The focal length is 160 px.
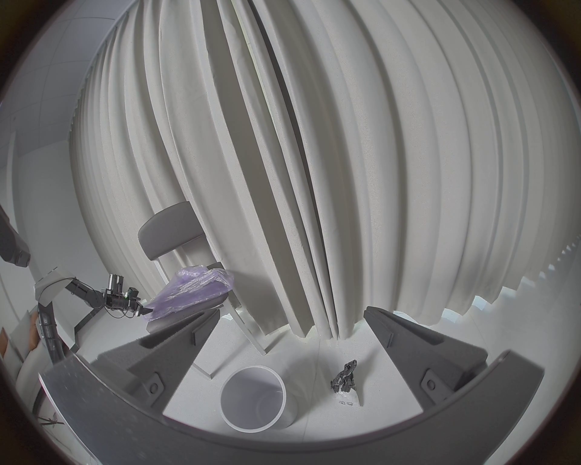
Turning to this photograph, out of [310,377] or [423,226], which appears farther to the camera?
[310,377]

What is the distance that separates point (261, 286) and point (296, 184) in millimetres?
497

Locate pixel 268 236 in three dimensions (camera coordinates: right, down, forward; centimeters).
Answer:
(-7.2, 1.1, 50.9)

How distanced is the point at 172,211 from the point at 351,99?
0.887m

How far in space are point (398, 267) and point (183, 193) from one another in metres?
1.084

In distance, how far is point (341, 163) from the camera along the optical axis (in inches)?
17.16

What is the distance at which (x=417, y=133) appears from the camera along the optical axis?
317mm

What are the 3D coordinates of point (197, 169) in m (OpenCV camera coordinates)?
(-0.330, -0.225, 0.485)

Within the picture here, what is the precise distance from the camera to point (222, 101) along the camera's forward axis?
34.7 cm

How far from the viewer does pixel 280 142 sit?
14.49 inches

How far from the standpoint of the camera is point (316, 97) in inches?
13.05

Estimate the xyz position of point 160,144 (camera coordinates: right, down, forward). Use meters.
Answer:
(-0.679, -0.460, 0.603)

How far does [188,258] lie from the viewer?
811 mm

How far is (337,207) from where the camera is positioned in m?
0.429

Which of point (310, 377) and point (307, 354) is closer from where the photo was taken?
point (310, 377)

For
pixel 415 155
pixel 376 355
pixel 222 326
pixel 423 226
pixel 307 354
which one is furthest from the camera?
pixel 222 326

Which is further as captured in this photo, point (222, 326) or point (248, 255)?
point (222, 326)

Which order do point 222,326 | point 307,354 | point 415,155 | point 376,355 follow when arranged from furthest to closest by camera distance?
point 222,326
point 307,354
point 376,355
point 415,155

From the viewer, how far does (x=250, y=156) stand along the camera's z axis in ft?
1.395

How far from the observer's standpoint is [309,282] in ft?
1.728

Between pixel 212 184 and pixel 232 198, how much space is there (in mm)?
91

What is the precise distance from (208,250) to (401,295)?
1035 millimetres

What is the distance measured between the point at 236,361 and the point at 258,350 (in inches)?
6.49
